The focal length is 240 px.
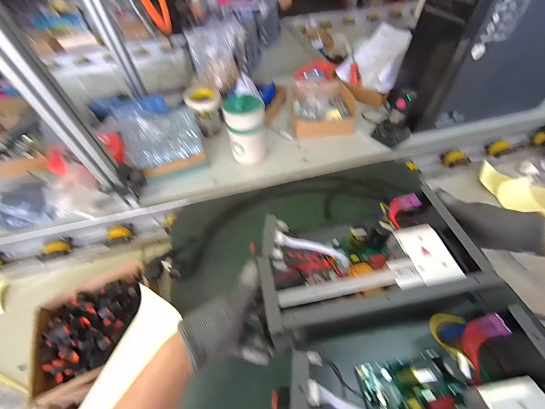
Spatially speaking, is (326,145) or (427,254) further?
(326,145)

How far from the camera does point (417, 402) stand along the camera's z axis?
0.893 feet

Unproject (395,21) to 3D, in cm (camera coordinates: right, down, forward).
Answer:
(76.3, -113.6, 151.2)

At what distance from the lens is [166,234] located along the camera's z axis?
595mm

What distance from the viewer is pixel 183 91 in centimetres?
102.4

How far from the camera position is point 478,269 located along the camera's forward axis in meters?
0.293

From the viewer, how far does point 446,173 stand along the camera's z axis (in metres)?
0.704

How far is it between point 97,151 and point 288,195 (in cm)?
40.9

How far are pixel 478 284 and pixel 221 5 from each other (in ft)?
4.721

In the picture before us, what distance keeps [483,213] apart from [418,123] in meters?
0.445

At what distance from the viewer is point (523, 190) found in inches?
25.57

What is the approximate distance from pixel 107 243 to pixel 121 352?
26.0 cm

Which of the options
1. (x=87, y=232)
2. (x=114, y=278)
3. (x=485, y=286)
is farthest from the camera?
(x=87, y=232)

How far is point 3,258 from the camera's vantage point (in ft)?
1.901

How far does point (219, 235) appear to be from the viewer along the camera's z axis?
0.513 meters

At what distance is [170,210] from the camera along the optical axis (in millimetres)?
599

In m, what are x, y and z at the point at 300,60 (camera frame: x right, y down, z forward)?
(0.122, -0.632, 1.068)

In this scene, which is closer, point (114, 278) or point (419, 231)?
point (419, 231)

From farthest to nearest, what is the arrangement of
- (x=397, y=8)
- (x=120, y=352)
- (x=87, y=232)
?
(x=397, y=8), (x=87, y=232), (x=120, y=352)

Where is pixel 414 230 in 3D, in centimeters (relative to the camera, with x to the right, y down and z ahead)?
(19.9, 3.6, 34.2)

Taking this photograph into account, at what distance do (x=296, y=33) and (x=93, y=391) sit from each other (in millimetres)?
1575

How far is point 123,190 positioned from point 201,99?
392 millimetres

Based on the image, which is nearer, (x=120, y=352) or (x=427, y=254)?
(x=427, y=254)
